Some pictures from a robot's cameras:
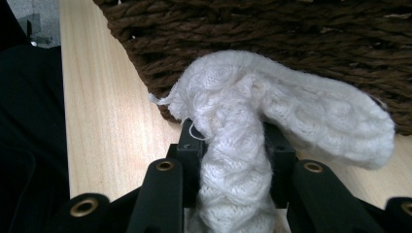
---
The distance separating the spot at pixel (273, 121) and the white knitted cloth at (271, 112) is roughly 0.6 cm.
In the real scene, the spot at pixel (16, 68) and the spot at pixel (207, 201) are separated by 25.4 cm, point to point.
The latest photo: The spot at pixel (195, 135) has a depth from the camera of 8.0 cm.
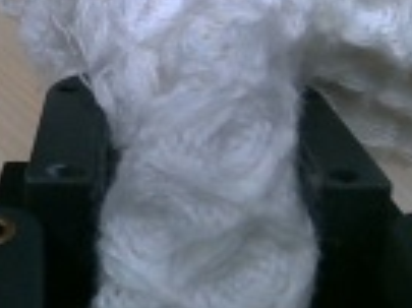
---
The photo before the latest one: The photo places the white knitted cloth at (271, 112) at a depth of 8.0 cm.
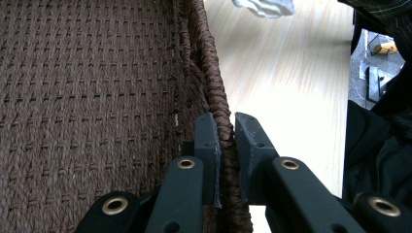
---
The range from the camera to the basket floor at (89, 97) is 22.1 cm.
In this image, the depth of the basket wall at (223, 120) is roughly 11.1 cm.
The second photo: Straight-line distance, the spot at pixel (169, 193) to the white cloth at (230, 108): 1.2 cm.
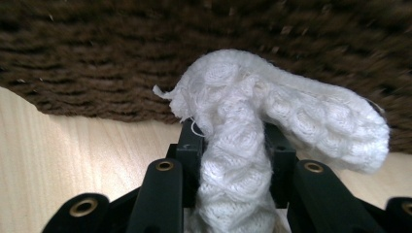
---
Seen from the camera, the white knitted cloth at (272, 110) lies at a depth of 8.0 cm.
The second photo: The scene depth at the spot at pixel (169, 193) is 7.4 cm.
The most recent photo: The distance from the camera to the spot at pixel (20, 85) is 11.0 cm.
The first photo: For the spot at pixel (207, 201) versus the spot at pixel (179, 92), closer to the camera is the spot at pixel (207, 201).
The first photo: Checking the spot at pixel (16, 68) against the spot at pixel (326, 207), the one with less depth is the spot at pixel (326, 207).
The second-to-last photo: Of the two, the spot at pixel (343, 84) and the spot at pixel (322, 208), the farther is the spot at pixel (343, 84).
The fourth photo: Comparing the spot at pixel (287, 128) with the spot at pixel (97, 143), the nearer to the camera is the spot at pixel (287, 128).
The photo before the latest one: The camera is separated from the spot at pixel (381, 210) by 5.3 cm.
